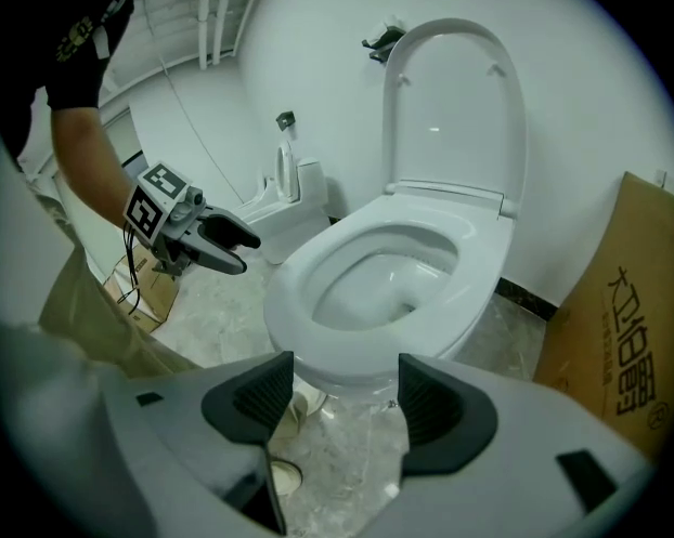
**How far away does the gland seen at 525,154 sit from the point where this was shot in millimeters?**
The camera can't see the gland from here.

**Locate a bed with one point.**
This image doesn't seem to have a bed in it.

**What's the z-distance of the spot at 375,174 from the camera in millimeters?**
The spot at 375,174 appears at a camera distance of 888 mm.

